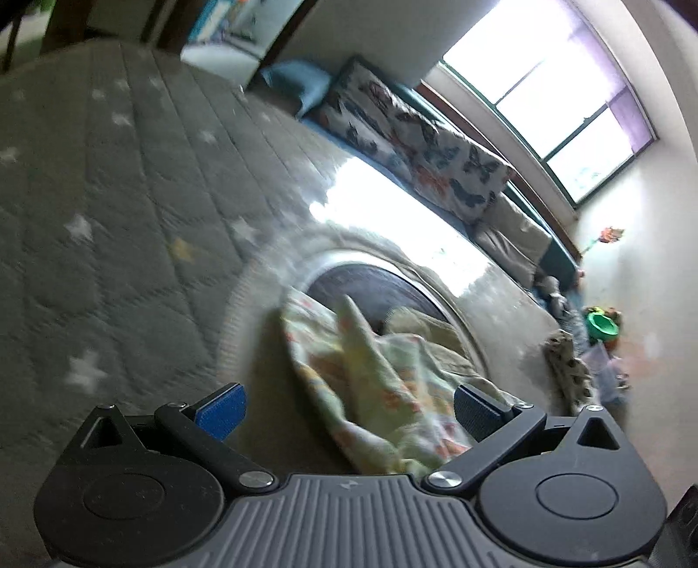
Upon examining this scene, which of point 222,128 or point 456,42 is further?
point 456,42

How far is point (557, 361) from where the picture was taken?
1.754ft

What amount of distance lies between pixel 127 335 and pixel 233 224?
0.13m

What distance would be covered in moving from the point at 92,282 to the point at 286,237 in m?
0.17

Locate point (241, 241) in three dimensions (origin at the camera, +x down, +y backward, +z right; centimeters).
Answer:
(-4.8, -23.8, -8.6)

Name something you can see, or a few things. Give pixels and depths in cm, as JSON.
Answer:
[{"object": "mat", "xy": [109, 219], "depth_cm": 16.9}]

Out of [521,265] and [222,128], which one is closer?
[222,128]

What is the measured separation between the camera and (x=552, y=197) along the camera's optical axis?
2526 millimetres

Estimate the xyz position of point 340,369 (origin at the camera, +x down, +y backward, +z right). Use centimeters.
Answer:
(4.5, -22.3, -0.8)

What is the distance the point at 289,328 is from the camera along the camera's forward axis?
220mm

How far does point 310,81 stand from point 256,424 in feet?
4.29

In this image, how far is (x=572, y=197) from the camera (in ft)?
8.54

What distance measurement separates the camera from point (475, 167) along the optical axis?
1.69m

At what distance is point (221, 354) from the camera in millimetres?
180

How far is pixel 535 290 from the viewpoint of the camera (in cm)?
212.6

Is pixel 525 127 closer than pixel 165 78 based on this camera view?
No

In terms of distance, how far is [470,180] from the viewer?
172.6cm

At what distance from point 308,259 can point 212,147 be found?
157 millimetres
